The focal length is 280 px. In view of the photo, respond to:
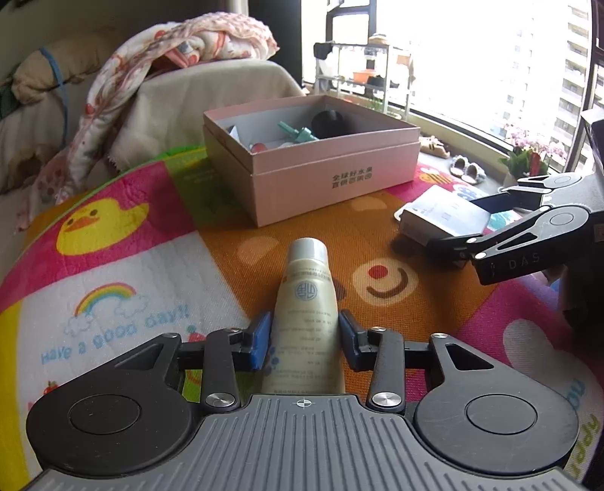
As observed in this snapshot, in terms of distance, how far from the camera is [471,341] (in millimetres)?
155

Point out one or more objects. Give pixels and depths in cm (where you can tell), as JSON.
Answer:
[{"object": "window", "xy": [472, 57]}, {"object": "cream tube", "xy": [307, 302], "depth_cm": 13.6}, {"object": "colourful play mat", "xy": [132, 272], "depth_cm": 20.4}]

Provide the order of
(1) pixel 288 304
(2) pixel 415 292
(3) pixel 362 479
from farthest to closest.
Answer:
1. (2) pixel 415 292
2. (1) pixel 288 304
3. (3) pixel 362 479

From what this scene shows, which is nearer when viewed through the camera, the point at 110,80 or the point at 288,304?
the point at 288,304

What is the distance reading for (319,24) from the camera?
2.523m

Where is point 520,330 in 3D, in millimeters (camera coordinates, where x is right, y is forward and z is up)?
(159, 155, -59)

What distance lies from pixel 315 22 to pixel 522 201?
11.609ft

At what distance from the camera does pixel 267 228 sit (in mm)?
249

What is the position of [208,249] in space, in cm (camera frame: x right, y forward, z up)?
(-7.9, 22.7, 0.0)

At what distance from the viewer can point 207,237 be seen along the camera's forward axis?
0.240m

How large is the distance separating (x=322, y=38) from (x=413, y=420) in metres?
3.526

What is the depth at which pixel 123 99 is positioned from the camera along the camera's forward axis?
34.9cm

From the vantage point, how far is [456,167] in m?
1.655

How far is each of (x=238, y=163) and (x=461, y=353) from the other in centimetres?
22.4

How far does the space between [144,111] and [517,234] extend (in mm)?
472

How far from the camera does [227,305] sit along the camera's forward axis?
0.185m

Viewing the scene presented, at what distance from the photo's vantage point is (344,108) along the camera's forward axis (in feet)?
1.237

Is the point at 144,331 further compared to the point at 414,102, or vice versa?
the point at 414,102
